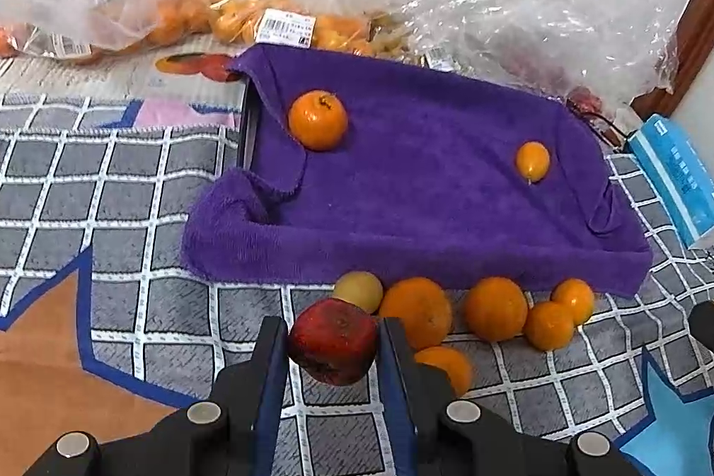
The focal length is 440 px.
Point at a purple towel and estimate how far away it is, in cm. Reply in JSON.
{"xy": [422, 189], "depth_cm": 31.9}
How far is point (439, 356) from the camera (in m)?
0.21
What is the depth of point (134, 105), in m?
0.32
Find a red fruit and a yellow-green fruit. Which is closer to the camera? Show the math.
Red fruit: pixel (332, 339), depth: about 10.9 cm
Yellow-green fruit: pixel (359, 288), depth: about 23.2 cm
Depths: 10.9 < 23.2
Closer to the camera: red fruit
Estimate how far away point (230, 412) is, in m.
0.07
